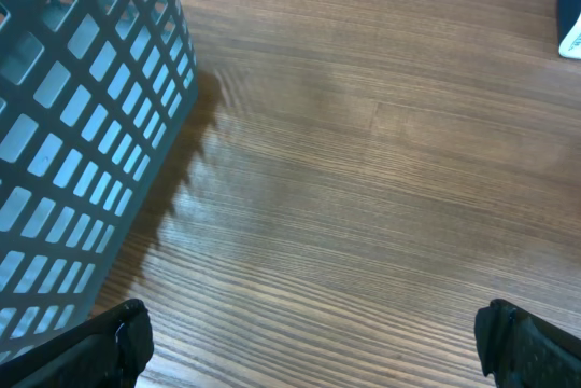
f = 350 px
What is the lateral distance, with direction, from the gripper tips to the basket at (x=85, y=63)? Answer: 14.8cm left
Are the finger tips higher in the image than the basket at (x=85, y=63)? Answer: no
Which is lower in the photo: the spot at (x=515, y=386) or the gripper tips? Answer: the spot at (x=515, y=386)
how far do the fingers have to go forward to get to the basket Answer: 16.2cm
